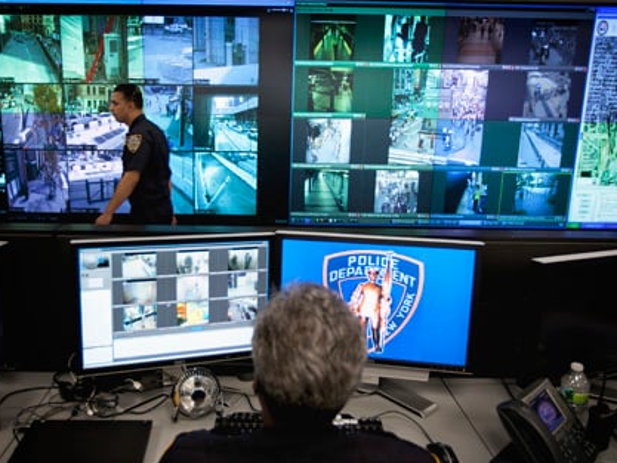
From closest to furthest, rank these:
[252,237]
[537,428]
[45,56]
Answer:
[537,428], [252,237], [45,56]

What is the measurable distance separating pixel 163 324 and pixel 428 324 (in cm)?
76

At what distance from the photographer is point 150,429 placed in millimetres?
1356

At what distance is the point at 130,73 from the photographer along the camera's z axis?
388 cm

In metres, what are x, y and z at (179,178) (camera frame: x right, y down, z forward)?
(-0.99, -0.41, 4.05)

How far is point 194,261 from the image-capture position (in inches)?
58.8

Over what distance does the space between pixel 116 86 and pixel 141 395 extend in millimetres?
2941

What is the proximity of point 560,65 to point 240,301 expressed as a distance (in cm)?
365

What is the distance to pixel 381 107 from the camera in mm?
4113

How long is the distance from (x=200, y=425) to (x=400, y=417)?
0.56m

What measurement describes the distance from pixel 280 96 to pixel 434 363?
284 centimetres

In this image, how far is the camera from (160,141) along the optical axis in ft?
11.9

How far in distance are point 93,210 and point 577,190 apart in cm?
378

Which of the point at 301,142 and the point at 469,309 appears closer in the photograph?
the point at 469,309

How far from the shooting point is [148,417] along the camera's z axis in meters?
1.43

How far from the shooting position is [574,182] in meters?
4.41

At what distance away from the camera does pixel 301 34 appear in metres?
3.95

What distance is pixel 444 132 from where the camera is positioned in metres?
4.21

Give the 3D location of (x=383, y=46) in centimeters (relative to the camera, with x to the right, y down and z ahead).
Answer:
(54, -136, 403)

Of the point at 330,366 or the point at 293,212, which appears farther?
the point at 293,212

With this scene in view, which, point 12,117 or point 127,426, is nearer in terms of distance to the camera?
point 127,426

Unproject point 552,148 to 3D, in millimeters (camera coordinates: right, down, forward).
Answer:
(1852, -631, 4312)

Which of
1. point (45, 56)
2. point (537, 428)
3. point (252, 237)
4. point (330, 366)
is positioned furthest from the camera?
point (45, 56)
